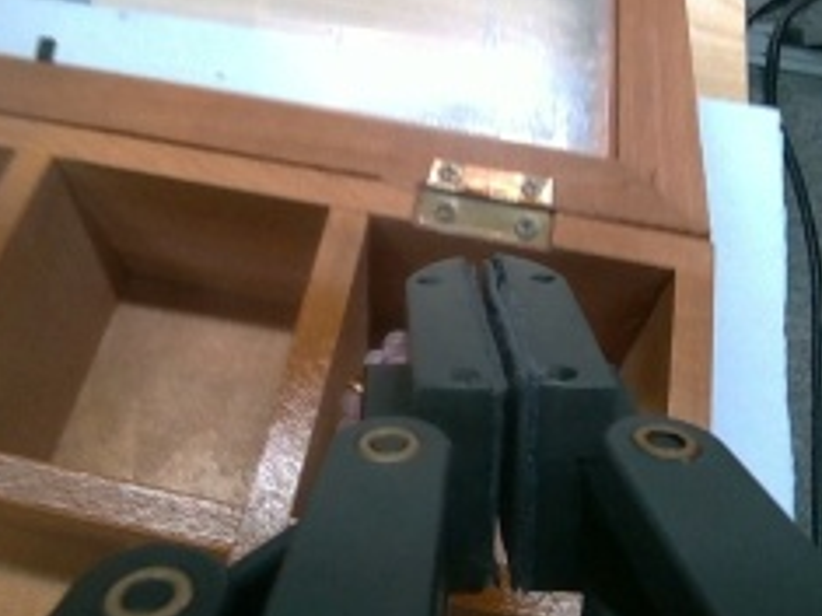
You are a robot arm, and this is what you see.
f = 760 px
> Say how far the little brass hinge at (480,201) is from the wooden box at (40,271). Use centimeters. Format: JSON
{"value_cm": 8.8}
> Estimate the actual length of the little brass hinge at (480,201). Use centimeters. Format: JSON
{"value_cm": 2.5}
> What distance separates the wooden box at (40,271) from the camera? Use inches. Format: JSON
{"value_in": 5.9}
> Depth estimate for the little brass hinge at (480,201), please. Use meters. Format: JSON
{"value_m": 0.146}
